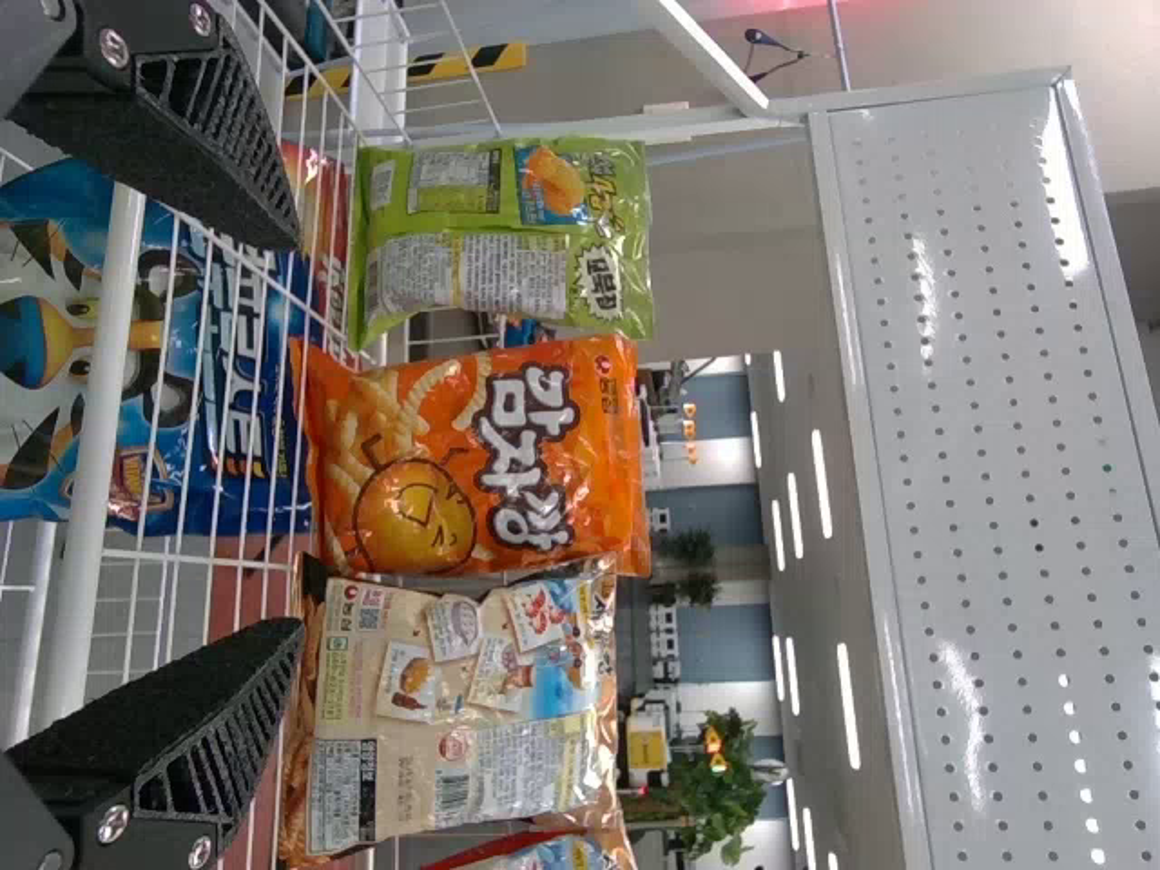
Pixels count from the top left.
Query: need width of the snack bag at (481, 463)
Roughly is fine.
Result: 139 millimeters
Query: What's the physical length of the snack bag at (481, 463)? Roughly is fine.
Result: 211 millimeters
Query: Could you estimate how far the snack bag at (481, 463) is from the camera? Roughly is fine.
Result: 447 millimeters
